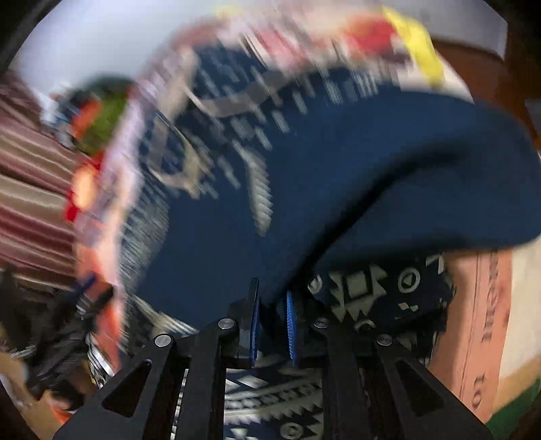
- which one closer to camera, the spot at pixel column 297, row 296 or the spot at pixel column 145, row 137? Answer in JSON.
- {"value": "spot at pixel column 297, row 296"}
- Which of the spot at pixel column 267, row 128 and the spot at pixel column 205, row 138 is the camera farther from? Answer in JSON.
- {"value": "spot at pixel column 205, row 138"}
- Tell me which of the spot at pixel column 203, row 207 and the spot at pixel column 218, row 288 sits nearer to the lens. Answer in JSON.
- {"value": "spot at pixel column 218, row 288"}
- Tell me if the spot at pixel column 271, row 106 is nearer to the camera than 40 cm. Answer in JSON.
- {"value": true}
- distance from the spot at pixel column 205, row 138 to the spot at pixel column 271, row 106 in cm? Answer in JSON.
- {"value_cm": 8.2}
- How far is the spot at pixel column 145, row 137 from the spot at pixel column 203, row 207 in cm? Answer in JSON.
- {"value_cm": 20.0}
